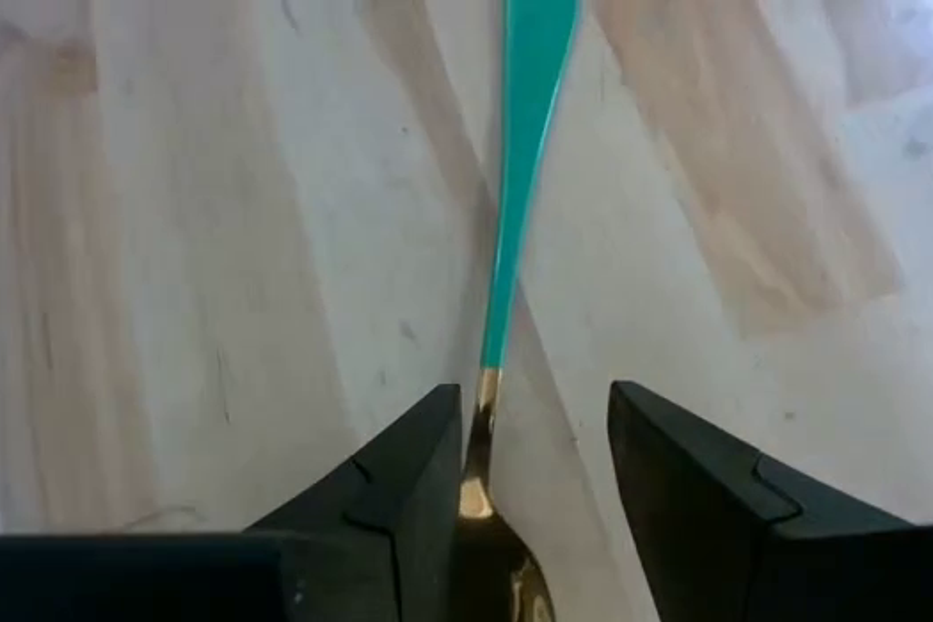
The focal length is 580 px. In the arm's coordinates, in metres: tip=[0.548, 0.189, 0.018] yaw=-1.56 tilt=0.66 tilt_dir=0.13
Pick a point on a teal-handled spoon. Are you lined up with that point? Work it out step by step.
Teal-handled spoon: at (521, 178)
Where the gripper would land if lowered straight down: (546, 430)
Gap right in the picture ~ -0.005 m
Gap up in the picture ~ 0.060 m
Picture right, in the arm's axes = (cos(yaw), sin(yaw)) = (cos(-1.56), sin(-1.56)) = (0.011, -1.000)
Picture up, in the arm's axes = (-sin(yaw), cos(yaw)) = (1.000, 0.011)
Move = gap right * picture right + gap up * picture up = -0.005 * (0.011, -1.000) + 0.060 * (1.000, 0.011) = (0.060, 0.006) m
New position = tip + move = (0.548, 0.189) + (0.060, 0.006) = (0.608, 0.195) m
Distance to move = sqrt(0.060**2 + 0.006**2) = 0.060 m
Lined up (within 0.02 m)? 0.060 >= 0.02, so no
